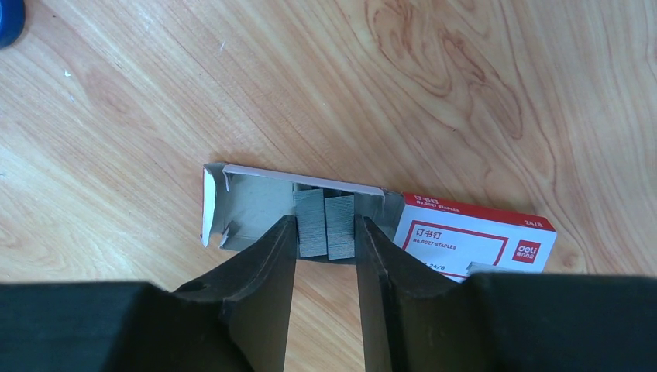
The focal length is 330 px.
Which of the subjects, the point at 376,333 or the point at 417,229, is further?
the point at 417,229

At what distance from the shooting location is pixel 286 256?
11.4cm

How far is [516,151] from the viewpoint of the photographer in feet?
0.46

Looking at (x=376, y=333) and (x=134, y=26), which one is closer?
(x=376, y=333)

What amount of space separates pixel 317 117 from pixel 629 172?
0.453 feet

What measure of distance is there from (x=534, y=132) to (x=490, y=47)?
1.63 inches

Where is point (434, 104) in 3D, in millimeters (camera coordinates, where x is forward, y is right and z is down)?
(129, 42, -31)

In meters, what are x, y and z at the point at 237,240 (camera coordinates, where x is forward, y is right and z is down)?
(0.154, -0.041, 0.026)

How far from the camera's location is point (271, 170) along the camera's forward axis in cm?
14.1

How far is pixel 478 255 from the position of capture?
139mm

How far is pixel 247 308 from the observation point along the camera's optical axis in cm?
6.1

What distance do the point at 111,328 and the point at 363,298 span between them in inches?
3.57

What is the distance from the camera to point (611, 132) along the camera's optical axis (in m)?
0.14

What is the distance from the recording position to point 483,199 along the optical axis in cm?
15.0

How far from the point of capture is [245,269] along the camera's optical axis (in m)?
0.09

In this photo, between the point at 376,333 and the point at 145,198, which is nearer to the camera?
the point at 376,333

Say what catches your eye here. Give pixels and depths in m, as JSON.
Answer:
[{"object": "staple box", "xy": [472, 241], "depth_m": 0.137}, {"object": "staples", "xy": [340, 227], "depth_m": 0.147}]
